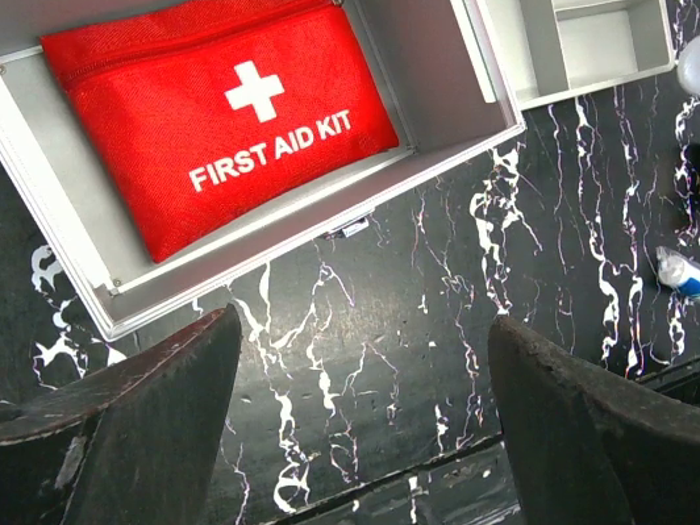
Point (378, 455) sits 16.1 in from the camera.
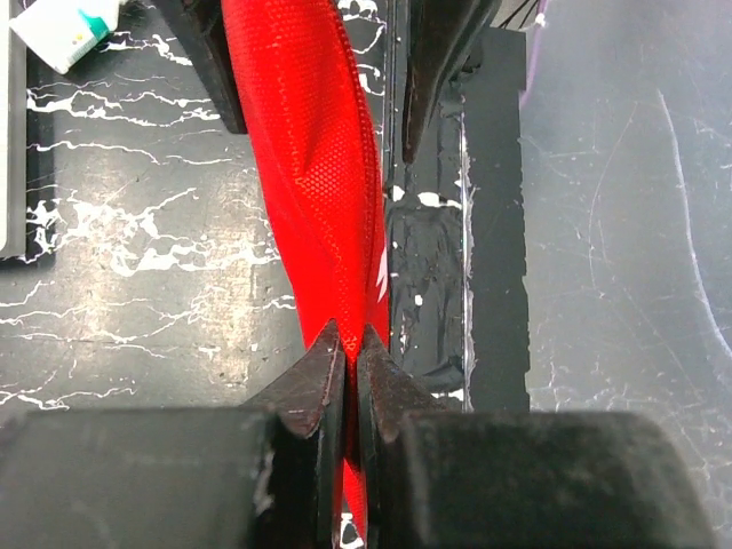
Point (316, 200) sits 3.7 in from the camera.
